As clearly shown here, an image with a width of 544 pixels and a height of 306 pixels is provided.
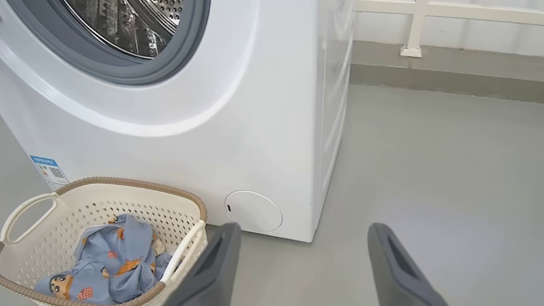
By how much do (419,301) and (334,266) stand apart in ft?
1.605

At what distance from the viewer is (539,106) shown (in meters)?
0.915

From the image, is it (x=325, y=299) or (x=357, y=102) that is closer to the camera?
(x=325, y=299)

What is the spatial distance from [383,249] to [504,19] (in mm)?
1155

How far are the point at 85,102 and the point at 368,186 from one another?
53.8 cm

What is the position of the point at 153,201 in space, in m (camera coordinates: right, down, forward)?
(-0.198, 0.082, 0.555)

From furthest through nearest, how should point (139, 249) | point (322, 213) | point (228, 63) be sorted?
point (322, 213) → point (139, 249) → point (228, 63)

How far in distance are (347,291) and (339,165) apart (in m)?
0.317

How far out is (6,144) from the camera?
3.028 ft

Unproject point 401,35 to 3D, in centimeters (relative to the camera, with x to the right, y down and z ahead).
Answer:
(43.4, -39.4, 111.3)

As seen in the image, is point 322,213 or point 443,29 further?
point 443,29

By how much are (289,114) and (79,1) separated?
36.9 centimetres

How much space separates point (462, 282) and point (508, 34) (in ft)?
3.094

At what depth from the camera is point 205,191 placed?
547 mm

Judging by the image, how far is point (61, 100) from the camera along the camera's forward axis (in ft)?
1.747

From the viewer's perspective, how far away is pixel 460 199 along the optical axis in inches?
24.98

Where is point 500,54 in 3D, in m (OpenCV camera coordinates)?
(0.762, -0.329, 1.069)

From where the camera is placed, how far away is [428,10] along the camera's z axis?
3.292 feet

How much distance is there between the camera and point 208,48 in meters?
0.415

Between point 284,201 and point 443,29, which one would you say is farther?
point 443,29

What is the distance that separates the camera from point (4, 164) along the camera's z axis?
84.8 cm

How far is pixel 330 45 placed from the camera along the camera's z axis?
0.426 m

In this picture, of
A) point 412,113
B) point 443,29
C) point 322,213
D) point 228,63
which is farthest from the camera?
point 443,29
